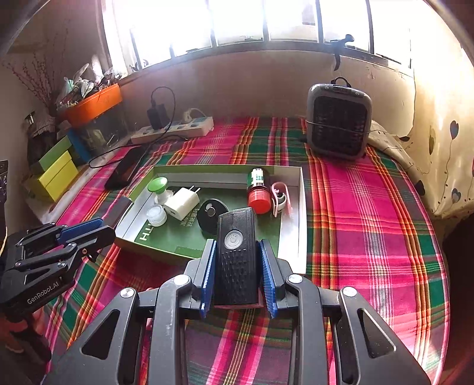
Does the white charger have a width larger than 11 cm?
nope
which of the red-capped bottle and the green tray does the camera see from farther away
green tray
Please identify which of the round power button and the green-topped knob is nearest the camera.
round power button
